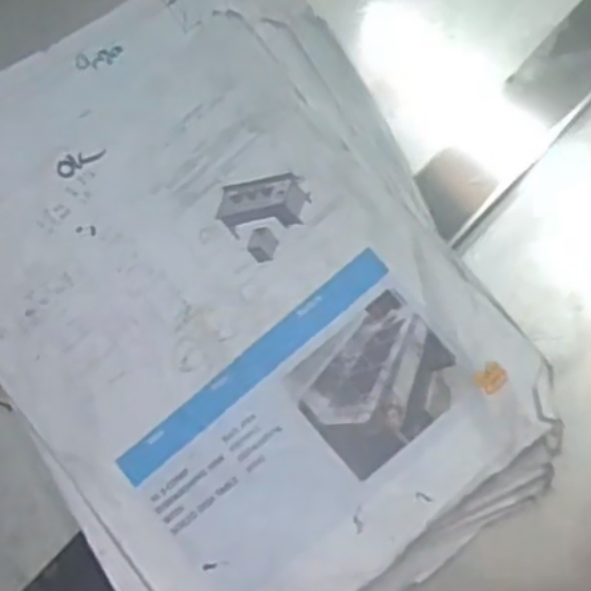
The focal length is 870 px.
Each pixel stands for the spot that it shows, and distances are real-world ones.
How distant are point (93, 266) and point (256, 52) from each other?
0.468 ft

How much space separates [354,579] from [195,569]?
0.255 ft

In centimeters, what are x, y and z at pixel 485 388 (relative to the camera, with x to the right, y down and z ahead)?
(8.9, 4.4, 40.5)

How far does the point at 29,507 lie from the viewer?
0.456 metres

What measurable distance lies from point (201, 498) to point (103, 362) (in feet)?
0.282

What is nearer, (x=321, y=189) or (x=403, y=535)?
(x=403, y=535)

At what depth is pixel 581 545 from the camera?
42.7cm

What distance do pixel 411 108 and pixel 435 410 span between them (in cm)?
16.0

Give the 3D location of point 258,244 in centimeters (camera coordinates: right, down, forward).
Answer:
(-1.9, -2.6, 44.6)

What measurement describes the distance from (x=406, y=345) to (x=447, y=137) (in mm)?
114

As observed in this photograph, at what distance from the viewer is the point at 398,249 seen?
1.419ft

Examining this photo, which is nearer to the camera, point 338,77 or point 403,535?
point 403,535

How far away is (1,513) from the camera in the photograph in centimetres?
45.7

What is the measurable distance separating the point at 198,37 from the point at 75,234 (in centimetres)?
12.7

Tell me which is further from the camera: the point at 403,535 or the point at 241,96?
the point at 241,96

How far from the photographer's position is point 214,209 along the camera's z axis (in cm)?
45.4

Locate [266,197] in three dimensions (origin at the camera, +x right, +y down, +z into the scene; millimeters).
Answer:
(-15, -50, 453)

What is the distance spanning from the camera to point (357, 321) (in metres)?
0.430

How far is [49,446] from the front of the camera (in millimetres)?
435

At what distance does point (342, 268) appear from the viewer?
436 mm

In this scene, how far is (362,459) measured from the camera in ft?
1.360
